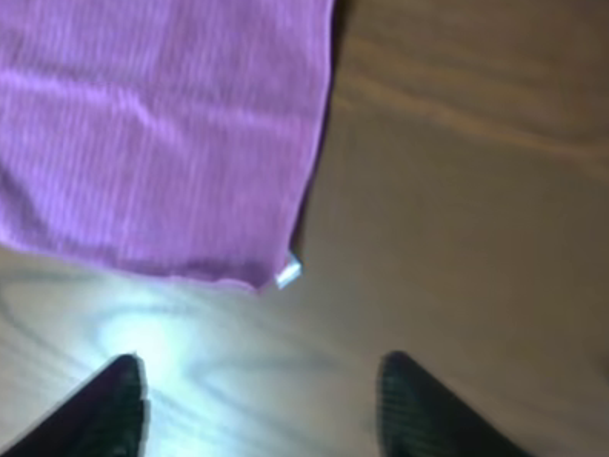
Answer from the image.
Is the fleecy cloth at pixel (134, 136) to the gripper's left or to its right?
left
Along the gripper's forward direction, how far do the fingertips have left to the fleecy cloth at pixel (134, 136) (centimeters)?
30.6 cm
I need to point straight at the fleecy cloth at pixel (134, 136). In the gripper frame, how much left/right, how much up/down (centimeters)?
9.7 cm to the left / 4.0 cm down
